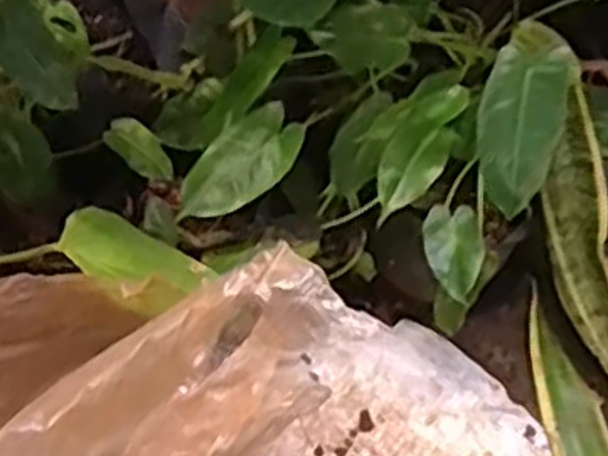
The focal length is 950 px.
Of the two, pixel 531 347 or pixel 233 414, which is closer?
pixel 233 414

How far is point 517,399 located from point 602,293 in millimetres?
98

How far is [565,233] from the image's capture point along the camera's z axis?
2.344 ft

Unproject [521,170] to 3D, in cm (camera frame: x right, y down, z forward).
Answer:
(11.8, -3.1, 55.2)

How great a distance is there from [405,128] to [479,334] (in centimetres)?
23.2

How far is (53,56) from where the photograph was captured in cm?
57.0

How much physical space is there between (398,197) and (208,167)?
119 mm

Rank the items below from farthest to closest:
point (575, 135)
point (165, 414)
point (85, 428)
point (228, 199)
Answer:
point (575, 135)
point (228, 199)
point (165, 414)
point (85, 428)

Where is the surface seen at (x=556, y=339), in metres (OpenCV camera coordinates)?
(0.190, 0.086, 0.755)

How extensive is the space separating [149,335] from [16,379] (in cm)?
9.5

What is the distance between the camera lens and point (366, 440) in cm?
69.9

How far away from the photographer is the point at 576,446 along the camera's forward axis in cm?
72.2

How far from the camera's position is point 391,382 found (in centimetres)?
71.6

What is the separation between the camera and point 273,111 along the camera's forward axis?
60.2 centimetres

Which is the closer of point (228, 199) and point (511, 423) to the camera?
point (228, 199)

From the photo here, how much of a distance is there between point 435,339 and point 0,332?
0.377 meters

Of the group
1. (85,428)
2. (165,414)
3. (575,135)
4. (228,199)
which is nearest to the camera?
(85,428)

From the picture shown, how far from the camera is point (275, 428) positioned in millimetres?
485

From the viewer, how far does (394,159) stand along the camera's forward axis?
60.3 cm

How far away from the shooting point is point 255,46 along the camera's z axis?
0.637 metres

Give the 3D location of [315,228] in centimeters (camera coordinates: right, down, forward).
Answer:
(0.7, 0.0, 66.3)

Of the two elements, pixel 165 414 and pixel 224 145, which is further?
pixel 224 145

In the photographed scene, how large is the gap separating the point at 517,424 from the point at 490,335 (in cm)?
7.6
